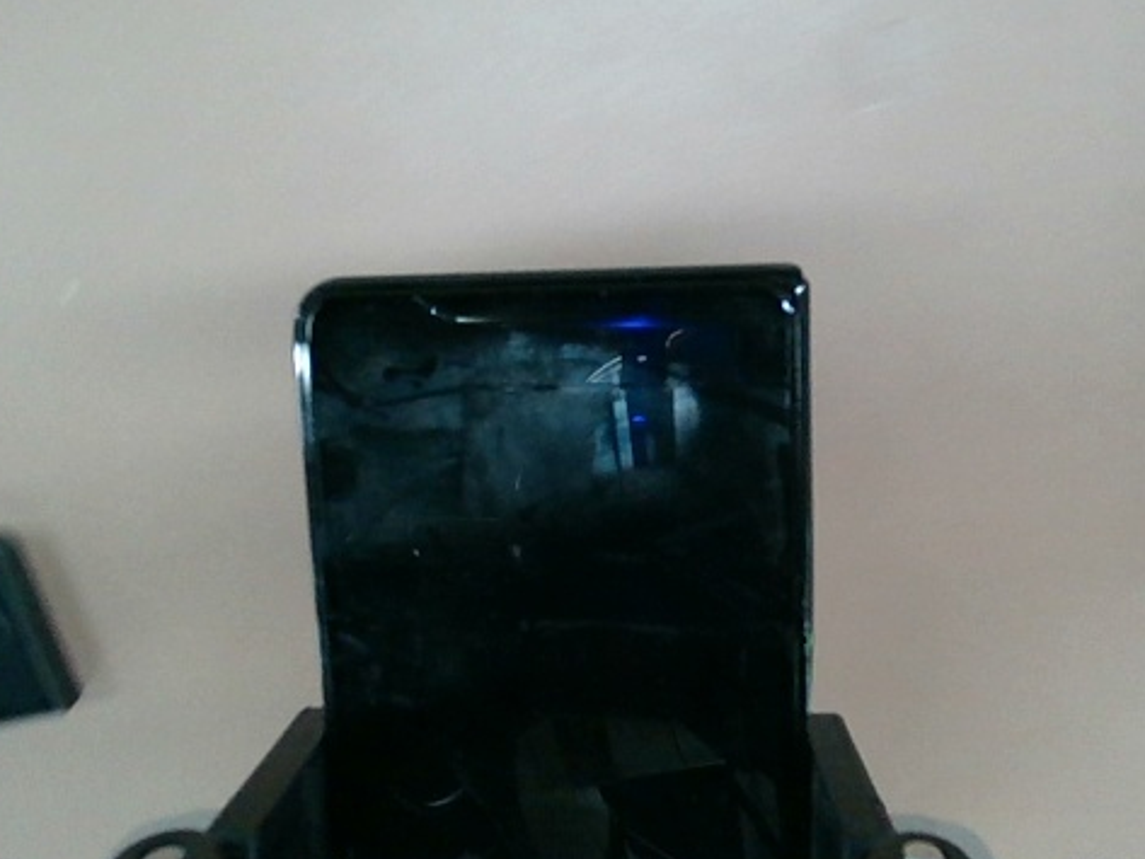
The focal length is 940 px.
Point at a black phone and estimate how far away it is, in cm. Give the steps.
Location: (560, 460)
Edges: (319, 620), (808, 613)
Size in pixels = √((808 − 319)² + (620 − 613)²) = 489 px
Physical size ≈ 7.0 cm
Depth = focal length × physical size ÷ size in pixels = 940 × 7.0 ÷ 489 = 13.5 cm
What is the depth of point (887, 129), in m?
0.36
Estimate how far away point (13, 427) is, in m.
0.38
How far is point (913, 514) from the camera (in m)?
0.41
